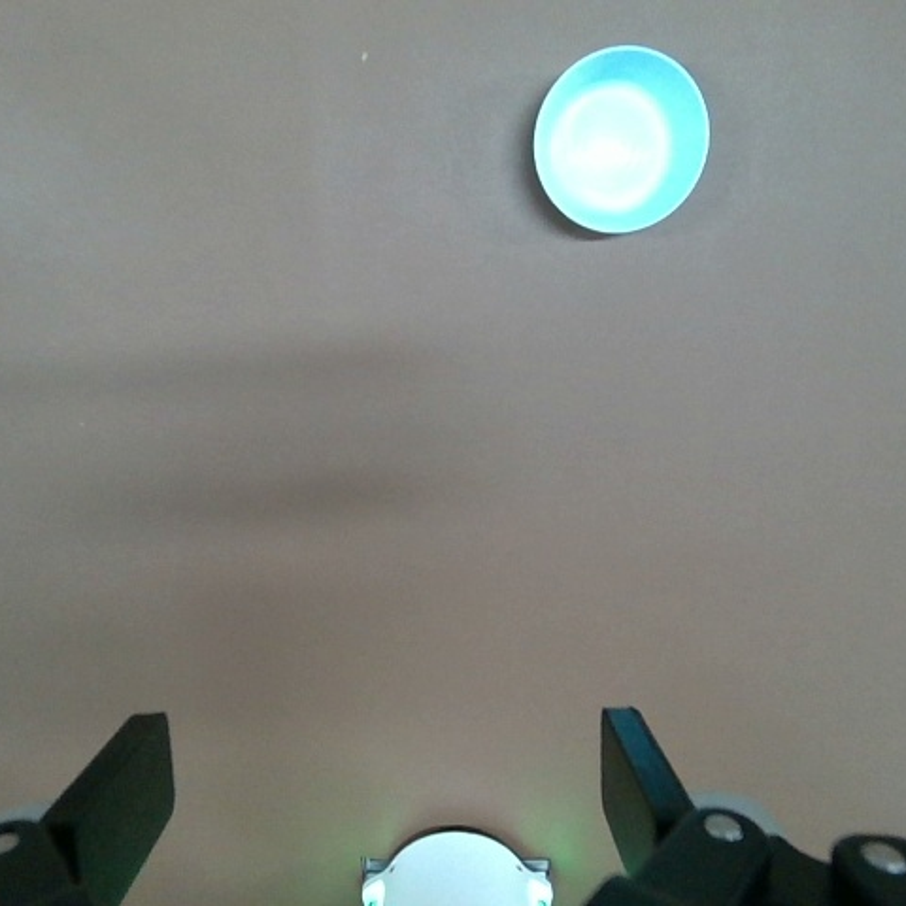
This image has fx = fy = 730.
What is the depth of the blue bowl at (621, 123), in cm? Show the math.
True size: about 12.2 cm
Opposite edges: (621, 46), (621, 233)
Size in the image = 233 - 46 = 187 px
Depth = focal length * true size / size in the image = 730 * 12.2 / 187 = 47.6 cm
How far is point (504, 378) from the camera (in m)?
0.582
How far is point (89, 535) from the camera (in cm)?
63.2
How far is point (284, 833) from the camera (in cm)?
71.5
